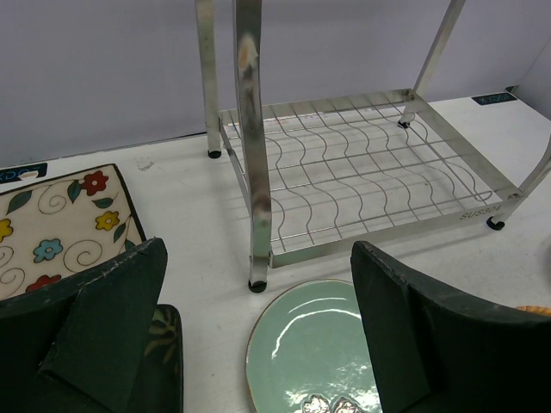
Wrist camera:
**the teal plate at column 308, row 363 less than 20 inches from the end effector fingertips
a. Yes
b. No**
a

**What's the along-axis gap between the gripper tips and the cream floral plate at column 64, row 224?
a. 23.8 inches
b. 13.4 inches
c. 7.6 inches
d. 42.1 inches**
c

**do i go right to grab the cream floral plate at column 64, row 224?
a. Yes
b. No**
b

